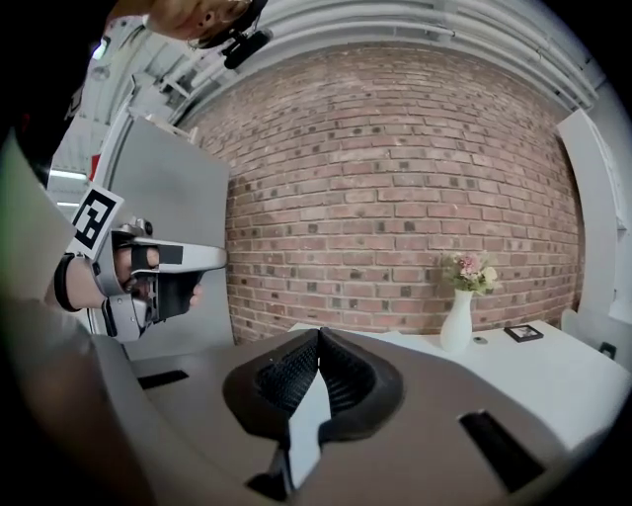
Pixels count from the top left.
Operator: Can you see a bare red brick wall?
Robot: yes
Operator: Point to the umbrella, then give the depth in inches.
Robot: I don't see any umbrella in this image.
